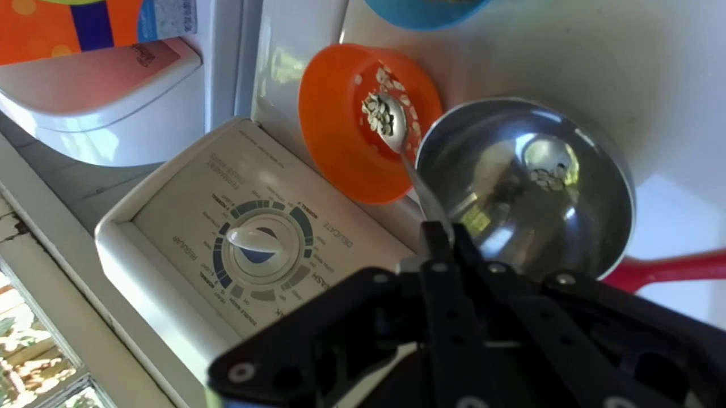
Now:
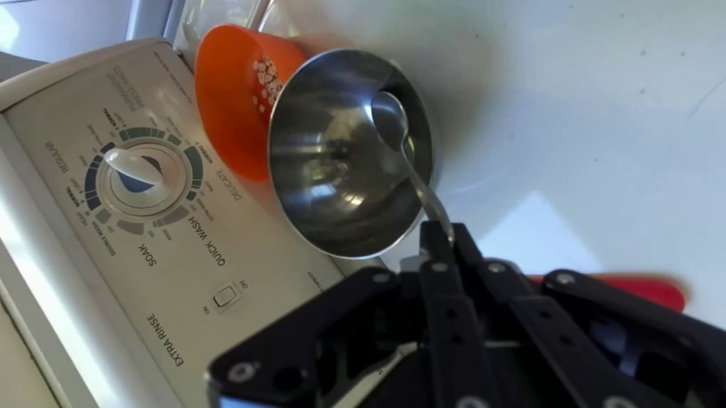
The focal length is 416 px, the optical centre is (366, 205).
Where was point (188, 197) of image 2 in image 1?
[305, 255]
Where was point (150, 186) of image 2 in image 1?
[271, 254]
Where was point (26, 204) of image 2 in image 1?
[173, 296]
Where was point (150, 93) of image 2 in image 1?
[246, 169]
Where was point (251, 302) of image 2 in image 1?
hidden
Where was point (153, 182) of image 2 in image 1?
[274, 250]
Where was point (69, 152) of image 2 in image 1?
[194, 241]
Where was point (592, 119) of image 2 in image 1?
out of view
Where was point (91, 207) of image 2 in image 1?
[224, 286]
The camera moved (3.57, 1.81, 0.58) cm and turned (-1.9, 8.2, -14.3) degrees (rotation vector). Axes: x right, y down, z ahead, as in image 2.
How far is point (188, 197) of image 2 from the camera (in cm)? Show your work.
Match in image 1: (305, 255)
Lens distortion: small
Without the rotation = (305, 255) rotated by (1.9, -8.2, 14.3) degrees = (234, 218)
Shift in x = 234 - 188 = 46 px
Pixels from centre = 234 - 366 = -132 px
Depth = (focal length × move right - pixels from centre × move ahead) / shift = (416 × 3.57 - (-132) × 0.58) / 46 = (1485.12 - (-76.56)) / 46 = 1561.68 / 46 = 33.9 cm
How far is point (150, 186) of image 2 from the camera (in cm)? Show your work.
Match in image 1: (271, 254)
Lens distortion: small
Without the rotation = (271, 254) rotated by (1.9, -8.2, 14.3) degrees = (199, 208)
Shift in x = 199 - 150 = 49 px
Pixels from centre = 199 - 366 = -167 px
Depth = (focal length × move right - pixels from centre × move ahead) / shift = (416 × 3.57 - (-167) × 0.58) / 49 = (1485.12 - (-96.86)) / 49 = 1581.98 / 49 = 32.3 cm
